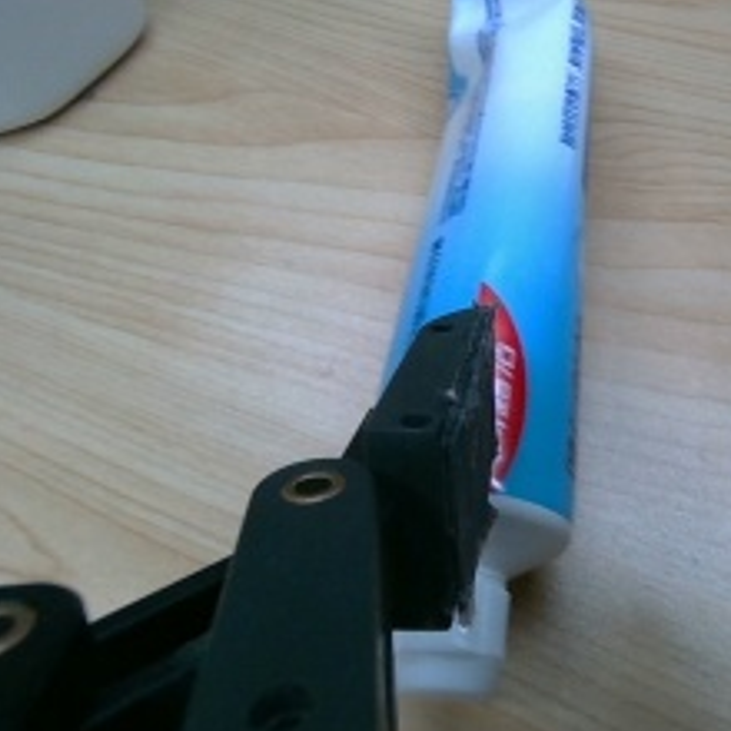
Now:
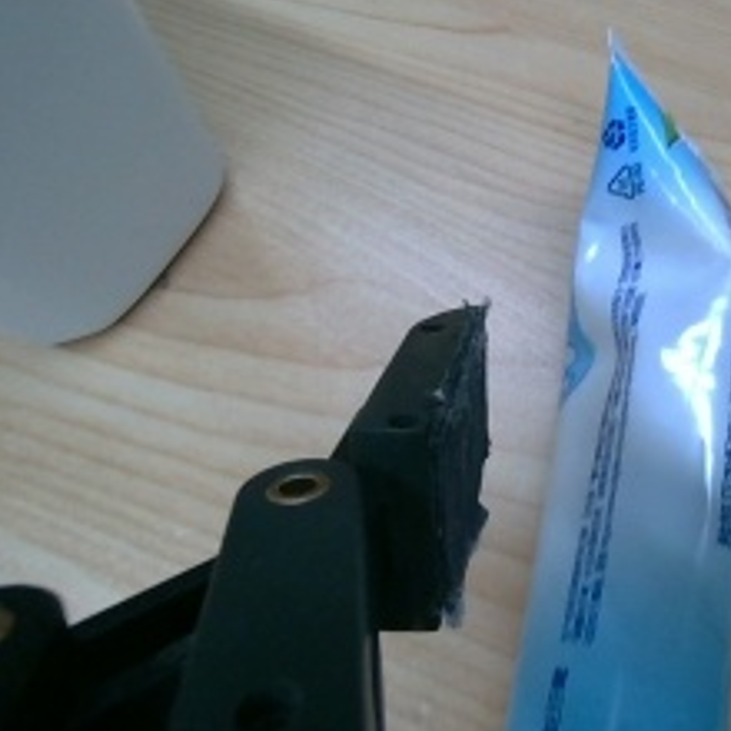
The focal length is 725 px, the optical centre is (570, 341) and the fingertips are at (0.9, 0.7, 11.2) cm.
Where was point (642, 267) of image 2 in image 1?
[502, 15]
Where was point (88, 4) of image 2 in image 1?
out of view
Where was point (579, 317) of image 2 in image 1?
[455, 65]
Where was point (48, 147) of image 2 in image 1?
out of view
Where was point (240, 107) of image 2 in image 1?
out of view
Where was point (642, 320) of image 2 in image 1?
[500, 34]
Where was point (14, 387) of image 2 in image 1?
out of view
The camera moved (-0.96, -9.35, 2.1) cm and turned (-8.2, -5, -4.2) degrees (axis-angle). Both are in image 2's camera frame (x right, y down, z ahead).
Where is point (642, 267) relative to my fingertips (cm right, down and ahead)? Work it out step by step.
In image 1: (502, 15)
Lens distortion: small
With the camera's turn undone = (502, 15) rotated by (8.2, 5, 4.2) degrees = (592, -120)
Disparity in y = -120 - 267 = -387 px
Pixels from centre = -120 - 341 = -461 px
Depth = (focal length · move down - pixels from centre · move ahead) / disparity = (725 · (-9.35) - (-461) · 2.1) / (-387) = (-6778.75 - (-968.1)) / (-387) = -5810.65 / (-387) = 15.0 cm
Right of the camera = (x - centre x) · depth / focal length = (642 - 570) · 15.0 / 725 = 1.5 cm
Down from the camera = (y - centre y) · depth / focal length = (267 - 341) · 15.0 / 725 = -1.5 cm
Offset = (right, down, depth) - fingertips = (1.5, -1.5, 15.0) - (0.9, 0.7, 11.2) = (0.6, -2.2, 3.8) cm
Would the fingertips close on that exact spot? no
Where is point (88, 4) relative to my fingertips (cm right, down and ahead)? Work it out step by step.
In image 1: out of view, so can't triangulate
Estimated depth ≈ 13.4 cm
Right of the camera = (x - centre x) · depth / focal length = (88 - 570) · 13.4 / 725 = -8.9 cm
Down from the camera = (y - centre y) · depth / focal length = (4 - 341) · 13.4 / 725 = -6.2 cm
Offset = (right, down, depth) - fingertips = (-8.9, -6.2, 13.4) - (0.9, 0.7, 11.2) = (-9.8, -6.9, 2.2) cm
Would the fingertips close on that exact spot? no
